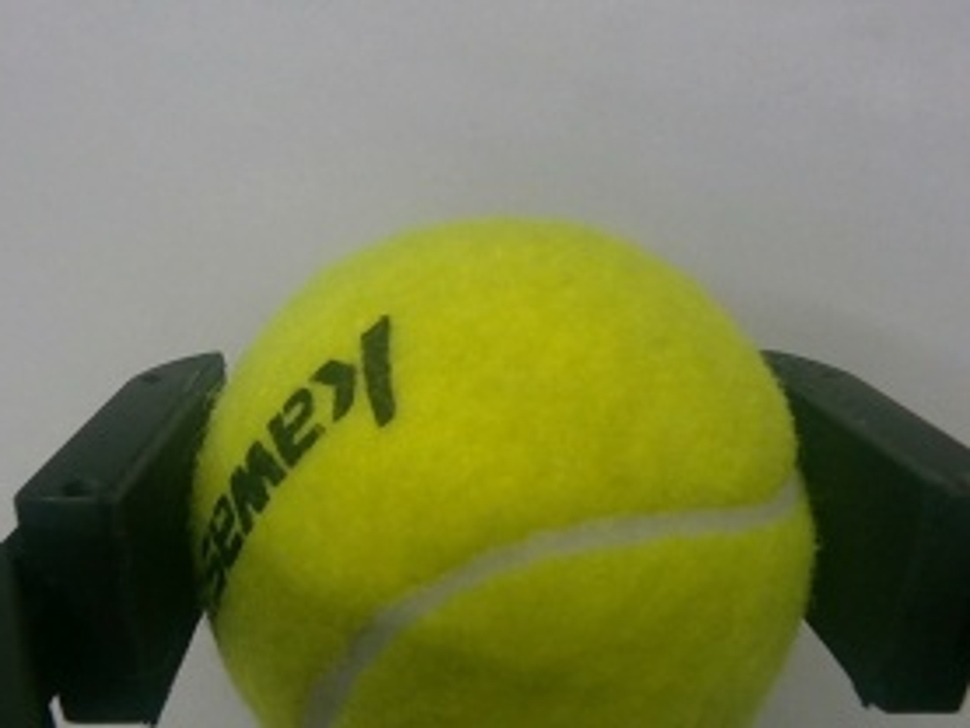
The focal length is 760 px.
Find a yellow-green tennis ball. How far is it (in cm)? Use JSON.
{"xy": [506, 526], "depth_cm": 6.2}
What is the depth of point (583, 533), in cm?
6.2
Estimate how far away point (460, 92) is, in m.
0.19
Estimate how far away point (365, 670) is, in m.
0.07
